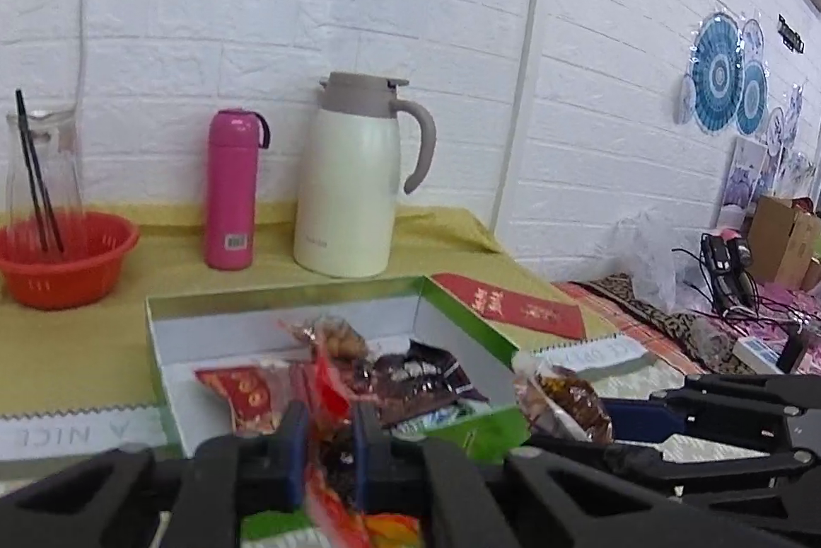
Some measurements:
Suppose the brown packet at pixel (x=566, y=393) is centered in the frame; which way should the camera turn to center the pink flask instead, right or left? left
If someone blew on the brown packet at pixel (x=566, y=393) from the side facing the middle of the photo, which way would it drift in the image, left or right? right
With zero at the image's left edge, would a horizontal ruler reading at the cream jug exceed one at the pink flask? yes
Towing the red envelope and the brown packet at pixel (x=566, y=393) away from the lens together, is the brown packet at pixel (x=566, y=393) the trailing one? yes
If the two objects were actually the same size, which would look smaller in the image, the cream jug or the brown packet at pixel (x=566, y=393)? the cream jug
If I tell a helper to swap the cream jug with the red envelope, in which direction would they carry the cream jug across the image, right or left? right
